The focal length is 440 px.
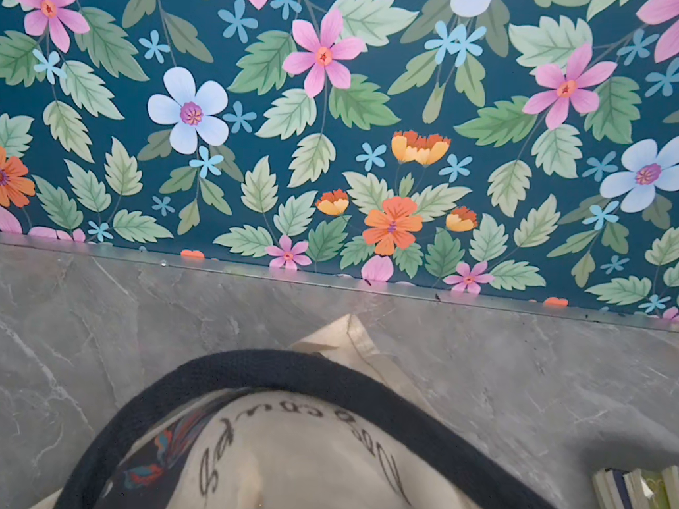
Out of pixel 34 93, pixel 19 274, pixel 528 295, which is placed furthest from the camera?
pixel 528 295

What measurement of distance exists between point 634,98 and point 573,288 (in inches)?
9.35

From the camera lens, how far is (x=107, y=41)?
408 mm

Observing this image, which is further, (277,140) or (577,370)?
(577,370)

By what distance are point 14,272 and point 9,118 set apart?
16.6 cm

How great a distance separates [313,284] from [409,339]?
0.137m

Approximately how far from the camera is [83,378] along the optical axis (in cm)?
41.6

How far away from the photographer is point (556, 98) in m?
0.465

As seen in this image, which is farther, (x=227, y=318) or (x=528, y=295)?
(x=528, y=295)

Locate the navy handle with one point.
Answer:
(342,384)

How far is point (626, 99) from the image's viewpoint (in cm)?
46.5

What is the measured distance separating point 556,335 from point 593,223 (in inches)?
5.29

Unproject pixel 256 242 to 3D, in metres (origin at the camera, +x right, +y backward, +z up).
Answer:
(-0.112, -0.570, 0.013)

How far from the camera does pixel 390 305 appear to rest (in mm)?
577

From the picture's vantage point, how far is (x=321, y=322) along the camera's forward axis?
530 millimetres

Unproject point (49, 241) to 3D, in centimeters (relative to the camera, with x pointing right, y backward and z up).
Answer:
(-38.6, -53.9, 1.6)

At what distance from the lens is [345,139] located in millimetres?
486

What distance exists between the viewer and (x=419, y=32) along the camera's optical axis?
0.424m
